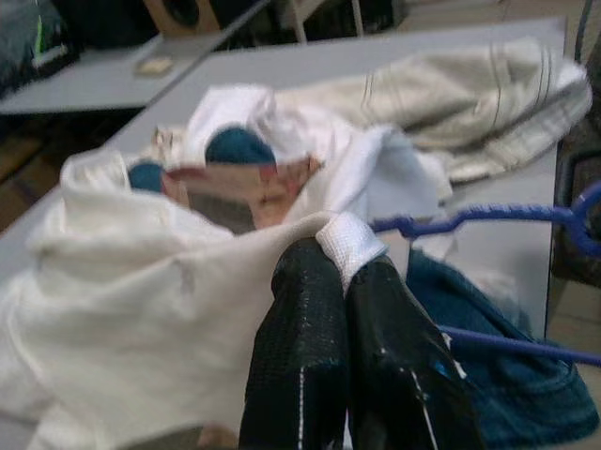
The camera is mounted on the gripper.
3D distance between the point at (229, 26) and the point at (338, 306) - 1047 millimetres
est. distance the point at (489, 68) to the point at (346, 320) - 398 millimetres
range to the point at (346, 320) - 68 millimetres
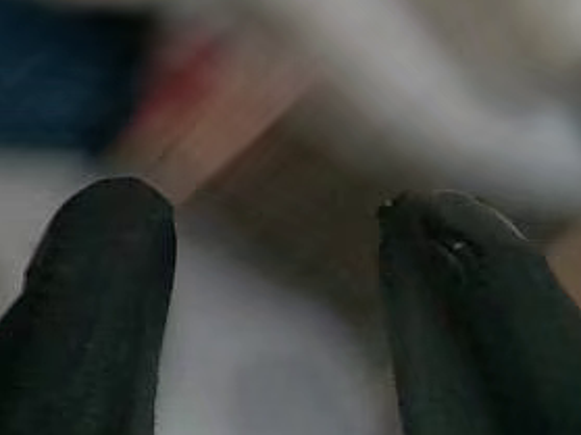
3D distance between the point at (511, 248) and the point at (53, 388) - 42 millimetres
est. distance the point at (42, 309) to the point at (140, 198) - 23 millimetres
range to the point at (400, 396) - 94 millimetres
